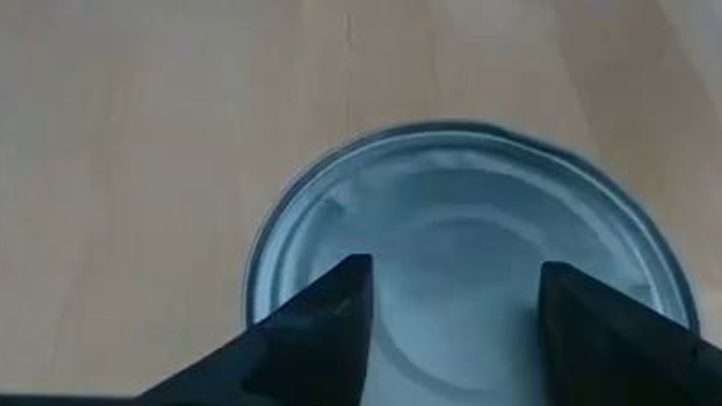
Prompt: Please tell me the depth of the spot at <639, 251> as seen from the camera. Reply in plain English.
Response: Along the camera's viewing axis, the spot at <639, 251> is 11.4 cm out.

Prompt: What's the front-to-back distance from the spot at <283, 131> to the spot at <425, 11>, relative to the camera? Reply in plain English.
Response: Along the depth axis, the spot at <425, 11> lies beyond the spot at <283, 131> by 2.3 cm.

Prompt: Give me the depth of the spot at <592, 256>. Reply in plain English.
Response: The range from the camera to the spot at <592, 256> is 11.5 cm.

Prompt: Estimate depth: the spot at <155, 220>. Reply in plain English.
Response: Measured from the camera, the spot at <155, 220> is 12.4 cm away.

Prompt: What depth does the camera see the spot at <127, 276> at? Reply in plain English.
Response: The camera sees the spot at <127, 276> at a depth of 11.7 cm.

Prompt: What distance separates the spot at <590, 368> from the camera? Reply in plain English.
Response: In this image, the depth of the spot at <590, 368> is roughly 8.3 cm.

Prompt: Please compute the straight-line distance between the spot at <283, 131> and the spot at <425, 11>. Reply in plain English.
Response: The spot at <283, 131> and the spot at <425, 11> are 5.5 cm apart.

